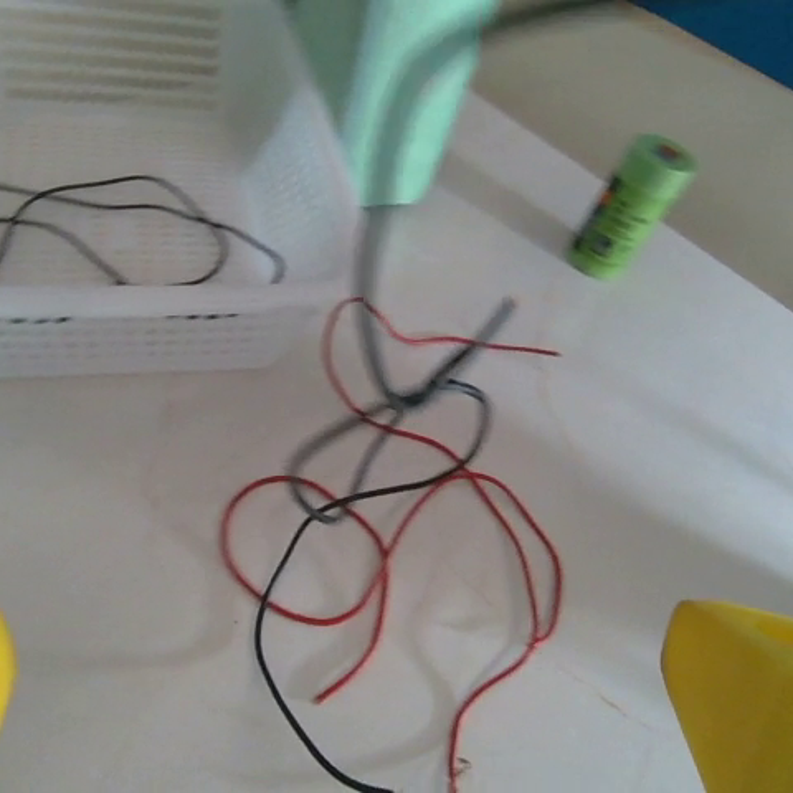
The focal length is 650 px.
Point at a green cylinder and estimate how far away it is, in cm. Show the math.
Pixel: (633, 205)
Edges: (603, 188), (654, 227)
Apparent span = √((654 − 603)² + (227 − 188)²) = 64 px
True span ≈ 5.0 cm
Depth = focal length × true span / apparent span = 650 × 5.0 / 64 = 50.8 cm
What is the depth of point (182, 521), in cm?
34.6
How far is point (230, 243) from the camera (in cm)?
47.4
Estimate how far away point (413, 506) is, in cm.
37.8
